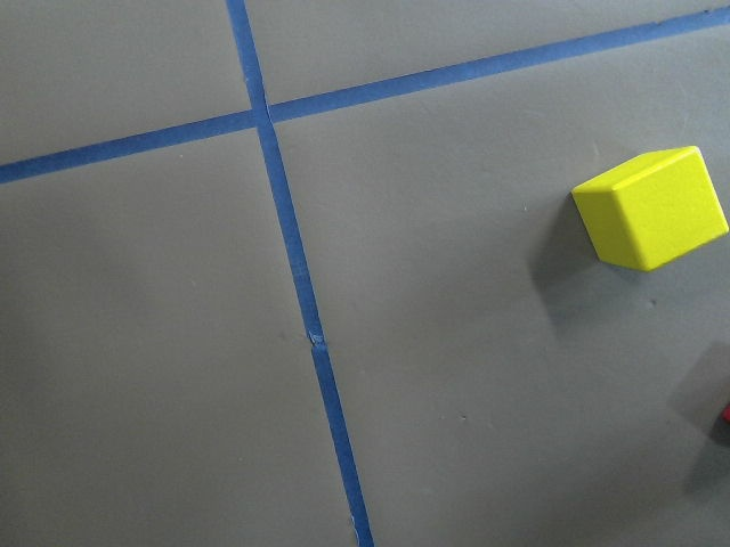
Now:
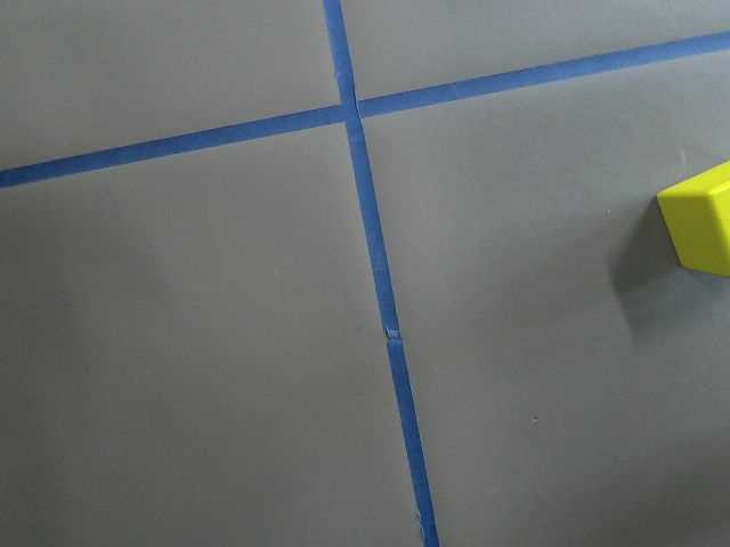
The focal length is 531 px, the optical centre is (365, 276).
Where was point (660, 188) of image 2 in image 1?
[575, 184]
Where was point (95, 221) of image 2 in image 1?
[3, 237]
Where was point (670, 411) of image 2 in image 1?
[595, 404]
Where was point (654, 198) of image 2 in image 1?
[569, 194]
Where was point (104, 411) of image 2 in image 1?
[24, 432]
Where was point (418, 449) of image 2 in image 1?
[348, 453]
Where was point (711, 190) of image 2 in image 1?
[615, 185]
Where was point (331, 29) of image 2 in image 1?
[237, 33]
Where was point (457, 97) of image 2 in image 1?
[369, 99]
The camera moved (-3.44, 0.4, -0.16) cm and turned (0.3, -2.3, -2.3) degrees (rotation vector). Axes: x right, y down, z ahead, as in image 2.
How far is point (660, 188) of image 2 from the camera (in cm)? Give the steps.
Match in image 1: (575, 184)
Lens distortion: small
Without the rotation = (575, 184) rotated by (-0.3, 2.3, 2.3) degrees = (603, 194)
Parallax in x = 603 - 660 = -57 px
Pixels from centre = 603 - 365 = 238 px
Depth = (focal length * move right - pixels from centre * move ahead) / parallax = (531 * (-3.44) - 238 * (-0.16)) / (-57) = (-1826.64 - (-38.08)) / (-57) = -1788.56 / (-57) = 31.4 cm
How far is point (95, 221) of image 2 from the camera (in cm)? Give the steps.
Match in image 1: (3, 237)
Lens distortion: small
Without the rotation = (3, 237) rotated by (-0.3, 2.3, 2.3) degrees = (35, 227)
Parallax in x = 35 - 95 = -60 px
Pixels from centre = 35 - 365 = -330 px
Depth = (focal length * move right - pixels from centre * move ahead) / parallax = (531 * (-3.44) - (-330) * (-0.16)) / (-60) = (-1826.64 - 52.8) / (-60) = -1879.44 / (-60) = 31.3 cm
